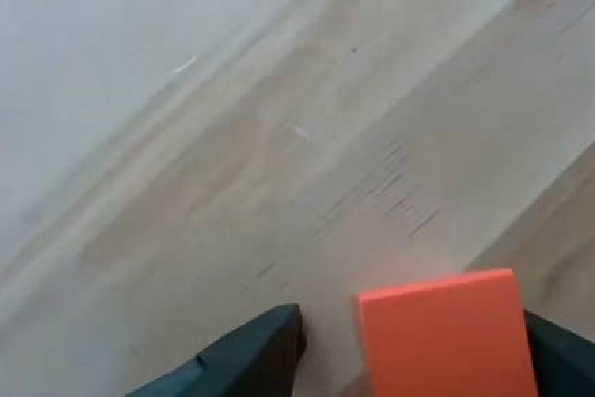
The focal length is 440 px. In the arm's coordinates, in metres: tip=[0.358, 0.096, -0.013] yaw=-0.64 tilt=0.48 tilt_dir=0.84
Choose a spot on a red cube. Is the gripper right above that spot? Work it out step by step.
Red cube: at (446, 355)
Where the gripper would land: (403, 325)
Error right in the image ≈ 0.004 m
Error up in the image ≈ -0.005 m
Image right, in the arm's axes = (cos(yaw), sin(yaw)) = (cos(-0.64), sin(-0.64)) = (0.802, -0.597)
Image up, in the arm's axes = (-sin(yaw), cos(yaw)) = (0.597, 0.802)
Move = error right × image right + error up × image up = 0.004 × (0.802, -0.597) + (-0.005) × (0.597, 0.802) = (0.000, -0.006) m
New position = tip + move = (0.358, 0.096) + (0.000, -0.006) = (0.358, 0.090) m
Length of the move = √(0.000² + (-0.006)²) = 0.006 m
Lined up (within 0.02 m)? 0.006 < 0.02, so yes
